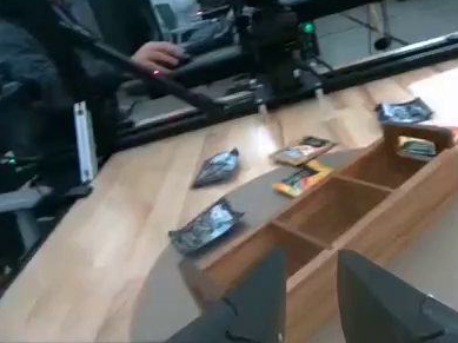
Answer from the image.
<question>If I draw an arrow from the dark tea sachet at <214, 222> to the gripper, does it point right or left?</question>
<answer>Right</answer>
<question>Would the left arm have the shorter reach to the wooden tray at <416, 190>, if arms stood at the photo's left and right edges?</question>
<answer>No</answer>
